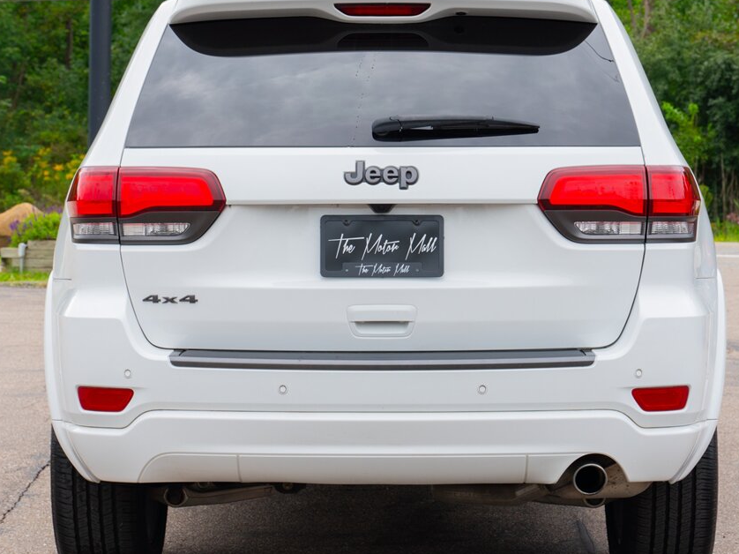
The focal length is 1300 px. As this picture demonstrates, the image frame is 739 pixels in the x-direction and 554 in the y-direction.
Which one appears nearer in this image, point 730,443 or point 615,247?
point 615,247

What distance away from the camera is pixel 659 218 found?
143 inches

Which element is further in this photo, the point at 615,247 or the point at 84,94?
the point at 84,94

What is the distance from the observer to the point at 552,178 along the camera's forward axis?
11.7 ft

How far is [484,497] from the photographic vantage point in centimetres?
380

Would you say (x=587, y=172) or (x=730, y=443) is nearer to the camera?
(x=587, y=172)

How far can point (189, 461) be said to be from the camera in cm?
360

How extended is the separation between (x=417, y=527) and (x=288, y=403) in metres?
1.68

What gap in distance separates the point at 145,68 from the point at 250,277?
2.50 feet

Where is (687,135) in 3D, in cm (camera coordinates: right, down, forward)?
(706, -314, 2869)

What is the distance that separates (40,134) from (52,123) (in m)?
1.50

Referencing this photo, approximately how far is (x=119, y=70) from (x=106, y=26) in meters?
31.0

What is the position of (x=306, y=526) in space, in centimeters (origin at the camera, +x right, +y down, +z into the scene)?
(-24, 96, 505)

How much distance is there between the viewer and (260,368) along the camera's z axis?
3.52 metres

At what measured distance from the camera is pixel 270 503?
215 inches

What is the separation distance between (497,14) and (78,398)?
1.64m

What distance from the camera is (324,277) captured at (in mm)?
3571

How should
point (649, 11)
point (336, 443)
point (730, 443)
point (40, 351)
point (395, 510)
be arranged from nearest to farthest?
point (336, 443)
point (395, 510)
point (730, 443)
point (40, 351)
point (649, 11)

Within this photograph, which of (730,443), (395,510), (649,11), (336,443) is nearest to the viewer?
(336,443)

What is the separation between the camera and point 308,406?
352 centimetres

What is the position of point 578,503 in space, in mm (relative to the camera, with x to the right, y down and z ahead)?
(623, 672, 3871)

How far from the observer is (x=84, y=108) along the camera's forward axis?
4718cm

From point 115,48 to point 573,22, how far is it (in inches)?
1711
